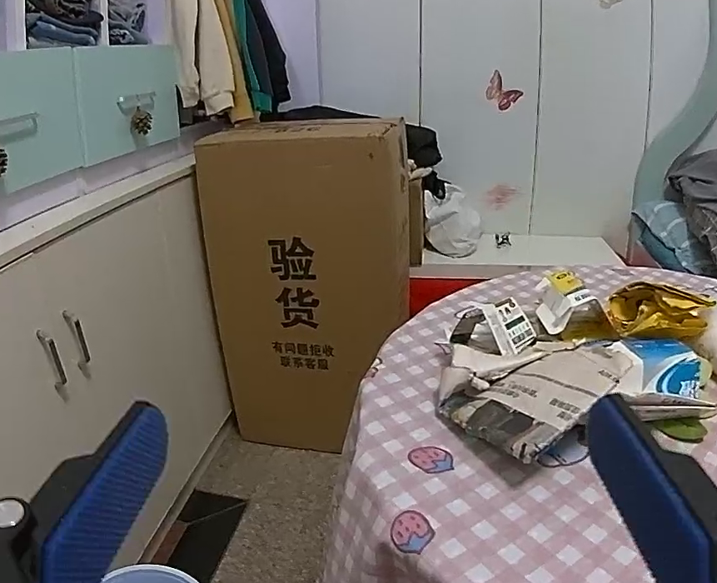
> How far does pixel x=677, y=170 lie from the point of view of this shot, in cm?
Looks like 142.9 cm.
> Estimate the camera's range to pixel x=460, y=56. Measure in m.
I'd say 1.510 m.
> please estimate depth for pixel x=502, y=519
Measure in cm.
Somewhere near 27.9 cm.
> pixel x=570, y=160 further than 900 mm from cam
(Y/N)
Y
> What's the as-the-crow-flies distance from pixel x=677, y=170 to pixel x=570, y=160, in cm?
roughly 37.7 cm
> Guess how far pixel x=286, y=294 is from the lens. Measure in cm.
116.1 cm.
